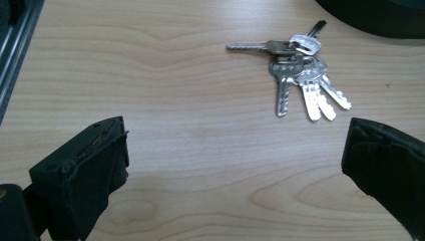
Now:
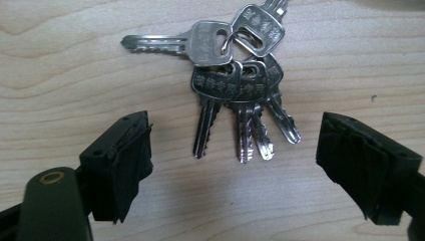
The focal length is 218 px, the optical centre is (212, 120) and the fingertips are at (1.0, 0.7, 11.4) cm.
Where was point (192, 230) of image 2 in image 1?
[283, 182]
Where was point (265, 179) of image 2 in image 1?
[333, 137]
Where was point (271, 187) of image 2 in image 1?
[339, 144]
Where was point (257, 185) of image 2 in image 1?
[328, 141]
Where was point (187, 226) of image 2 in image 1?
[279, 177]
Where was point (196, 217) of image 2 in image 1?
[285, 168]
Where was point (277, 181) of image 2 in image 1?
[342, 139]
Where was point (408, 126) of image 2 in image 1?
[420, 104]
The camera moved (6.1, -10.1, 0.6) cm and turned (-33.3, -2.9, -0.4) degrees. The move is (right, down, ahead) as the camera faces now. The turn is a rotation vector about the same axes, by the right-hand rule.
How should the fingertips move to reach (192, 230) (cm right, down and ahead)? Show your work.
Same point in image 1: (283, 182)
Lens distortion: small
Corrected for the turn = (283, 182) rotated by (33.3, 2.9, 0.4) degrees = (296, 52)
Shift in y = 52 - 230 = -178 px
Pixels from centre = 52 - 120 = -68 px
Depth = (focal length · move down - pixels from centre · move ahead) / shift = (218 · (-10.1) - (-68) · 0.6) / (-178) = (-2201.8 - (-40.8)) / (-178) = -2161 / (-178) = 12.1 cm
Right of the camera = (x - centre x) · depth / focal length = (192 - 212) · 12.1 / 218 = -1.1 cm
Down from the camera = (y - centre y) · depth / focal length = (230 - 120) · 12.1 / 218 = 6.1 cm
Offset = (right, down, depth) - fingertips = (-1.1, 6.1, 12.1) - (1.0, 0.7, 11.4) = (-2.1, 5.4, 0.7) cm
Would the fingertips close on that exact spot? no
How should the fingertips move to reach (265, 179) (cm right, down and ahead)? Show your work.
Same point in image 1: (333, 137)
Lens distortion: small
Corrected for the turn = (333, 137) rotated by (33.3, 2.9, 0.4) degrees = (367, -1)
Shift in y = -1 - 179 = -180 px
Pixels from centre = -1 - 120 = -121 px
Depth = (focal length · move down - pixels from centre · move ahead) / shift = (218 · (-10.1) - (-121) · 0.6) / (-180) = (-2201.8 - (-72.6)) / (-180) = -2129.2 / (-180) = 11.8 cm
Right of the camera = (x - centre x) · depth / focal length = (265 - 212) · 11.8 / 218 = 2.9 cm
Down from the camera = (y - centre y) · depth / focal length = (179 - 120) · 11.8 / 218 = 3.2 cm
Offset = (right, down, depth) - fingertips = (2.9, 3.2, 11.8) - (1.0, 0.7, 11.4) = (1.9, 2.5, 0.4) cm
Would the fingertips close on that exact spot? no
